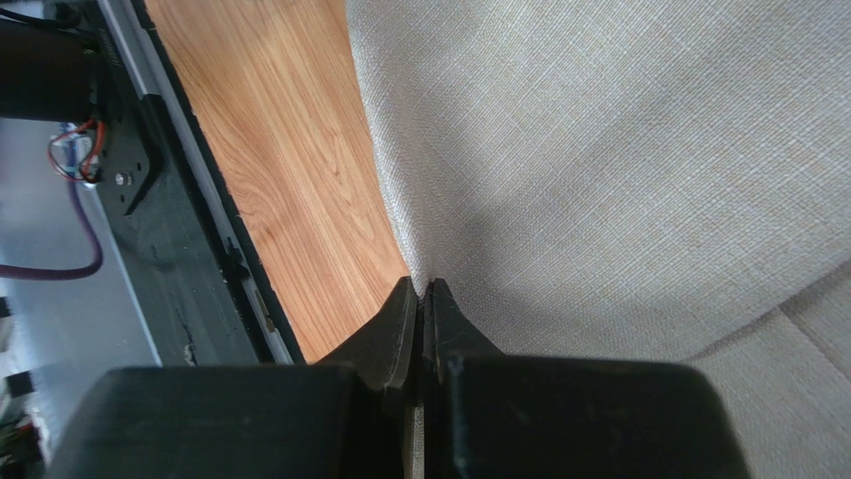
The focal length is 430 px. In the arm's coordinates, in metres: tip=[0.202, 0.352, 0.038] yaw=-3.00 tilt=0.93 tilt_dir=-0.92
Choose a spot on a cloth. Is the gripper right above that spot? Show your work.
Cloth: at (613, 135)
Where the gripper would land: (451, 276)
Error right in the image ≈ 0.058 m
Error up in the image ≈ 0.049 m
Image right, in the arm's axes = (cos(yaw), sin(yaw)) = (cos(-3.00), sin(-3.00)) = (-0.990, -0.141)
Image up, in the arm's axes = (-sin(yaw), cos(yaw)) = (0.141, -0.990)
Move = error right * image right + error up * image up = 0.058 * (-0.990, -0.141) + 0.049 * (0.141, -0.990) = (-0.051, -0.057) m
New position = tip + move = (0.202, 0.352) + (-0.051, -0.057) = (0.151, 0.295) m
Distance to move = sqrt((-0.051)^2 + (-0.057)^2) = 0.076 m
Lined up (within 0.02 m)? 0.076 >= 0.02, so no
